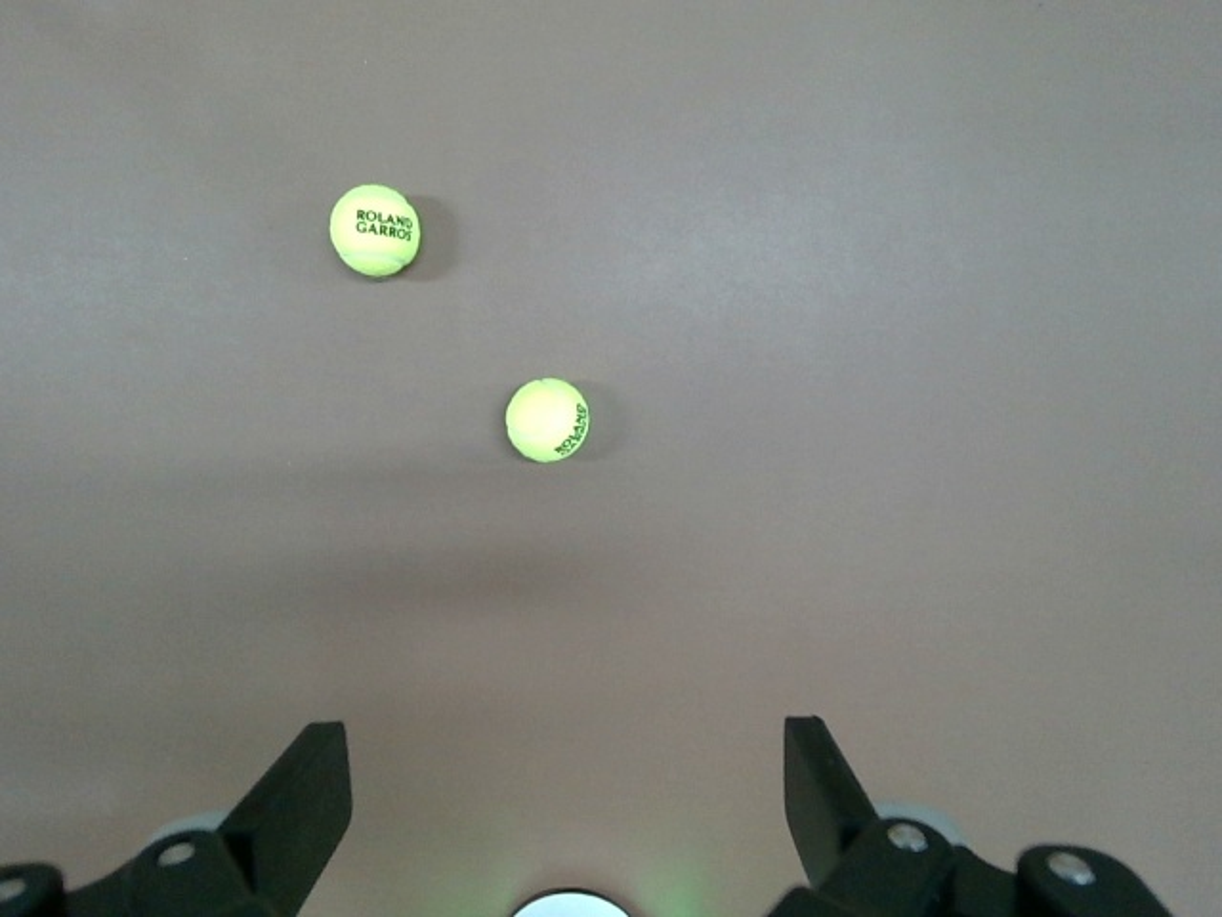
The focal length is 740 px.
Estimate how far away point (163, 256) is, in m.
0.62
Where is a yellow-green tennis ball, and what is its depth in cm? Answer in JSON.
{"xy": [375, 224], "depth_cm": 55.4}
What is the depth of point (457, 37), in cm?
59.0
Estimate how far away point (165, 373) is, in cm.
63.6
